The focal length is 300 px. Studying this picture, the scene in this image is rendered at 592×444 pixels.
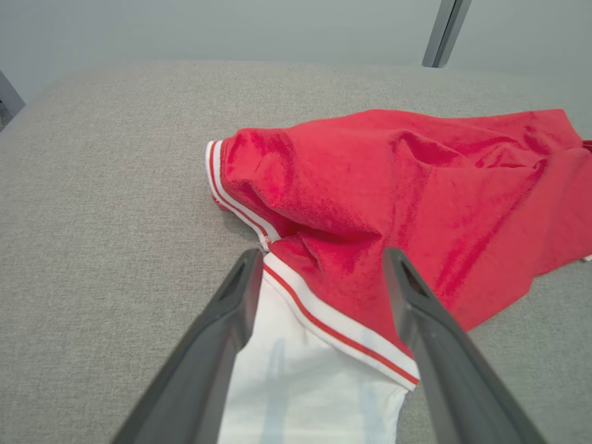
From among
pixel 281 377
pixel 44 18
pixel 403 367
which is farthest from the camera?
pixel 44 18

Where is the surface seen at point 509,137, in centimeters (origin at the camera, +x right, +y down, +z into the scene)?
(20.6, -8.1, 26.9)

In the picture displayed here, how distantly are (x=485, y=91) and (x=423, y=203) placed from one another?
259mm

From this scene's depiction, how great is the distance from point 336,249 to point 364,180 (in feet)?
0.141

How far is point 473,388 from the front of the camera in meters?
0.052

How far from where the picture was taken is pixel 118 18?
0.566m

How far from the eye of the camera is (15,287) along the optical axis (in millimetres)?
212

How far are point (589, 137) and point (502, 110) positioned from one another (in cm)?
10.3

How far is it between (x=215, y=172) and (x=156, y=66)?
27.3cm

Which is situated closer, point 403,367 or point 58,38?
point 403,367

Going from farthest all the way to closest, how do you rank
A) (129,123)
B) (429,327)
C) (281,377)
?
1. (129,123)
2. (281,377)
3. (429,327)

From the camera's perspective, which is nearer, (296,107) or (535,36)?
(296,107)

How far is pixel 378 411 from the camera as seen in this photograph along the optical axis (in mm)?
170

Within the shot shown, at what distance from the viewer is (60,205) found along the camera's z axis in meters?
0.251

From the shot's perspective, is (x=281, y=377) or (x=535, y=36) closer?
(x=281, y=377)

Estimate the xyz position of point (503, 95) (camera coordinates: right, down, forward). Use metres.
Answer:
(0.262, -0.160, 0.351)

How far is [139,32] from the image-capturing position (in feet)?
1.928

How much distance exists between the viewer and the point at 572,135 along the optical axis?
257 mm

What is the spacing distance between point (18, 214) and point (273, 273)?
210mm

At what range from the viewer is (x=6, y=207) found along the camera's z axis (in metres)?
0.254

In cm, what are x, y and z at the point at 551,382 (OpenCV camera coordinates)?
(16.1, 10.3, 17.3)

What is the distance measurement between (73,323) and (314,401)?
0.153 metres

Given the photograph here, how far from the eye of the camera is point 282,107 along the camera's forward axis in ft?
1.052
